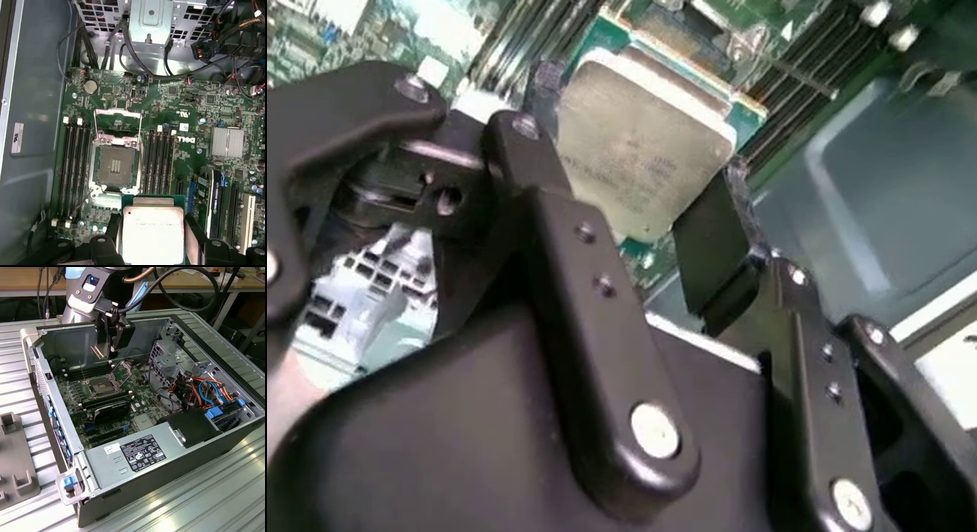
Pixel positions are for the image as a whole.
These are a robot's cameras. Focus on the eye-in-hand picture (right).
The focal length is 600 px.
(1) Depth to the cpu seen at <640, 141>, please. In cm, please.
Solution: Roughly 14.4 cm.
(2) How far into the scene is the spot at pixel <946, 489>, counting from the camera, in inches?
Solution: Roughly 4.0 in.
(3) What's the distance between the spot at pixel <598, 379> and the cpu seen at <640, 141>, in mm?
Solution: Roughly 88 mm.
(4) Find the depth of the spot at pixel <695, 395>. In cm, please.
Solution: Roughly 8.7 cm.
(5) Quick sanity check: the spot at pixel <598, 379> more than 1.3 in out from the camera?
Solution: Yes.
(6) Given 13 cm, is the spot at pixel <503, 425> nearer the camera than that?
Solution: Yes.
